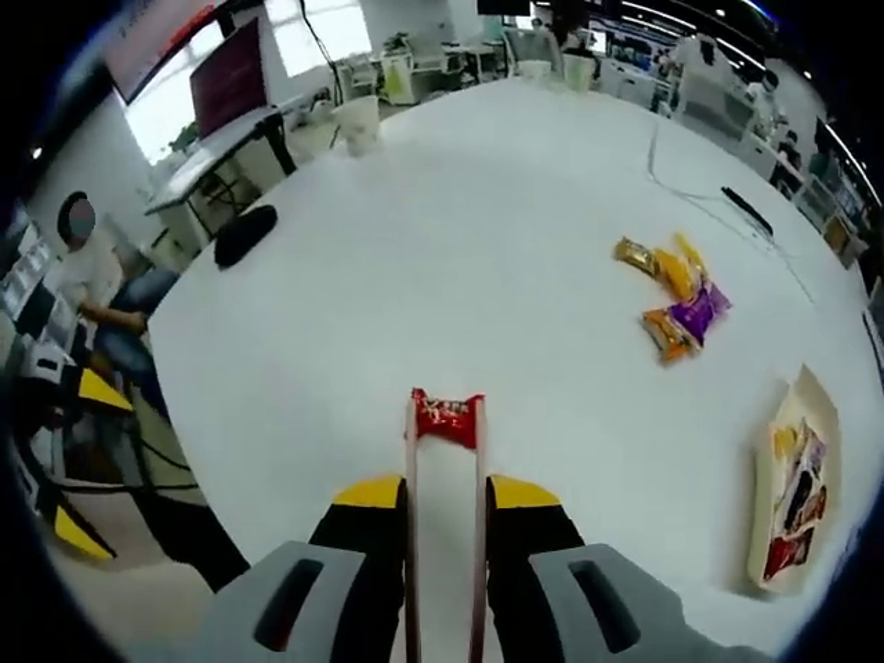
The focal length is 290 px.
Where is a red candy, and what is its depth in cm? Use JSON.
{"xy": [449, 420], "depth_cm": 15.9}
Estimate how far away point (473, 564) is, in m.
0.124
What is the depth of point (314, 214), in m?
0.295
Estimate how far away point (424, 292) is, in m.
0.215
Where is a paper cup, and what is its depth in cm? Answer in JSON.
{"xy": [357, 116], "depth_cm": 31.7}
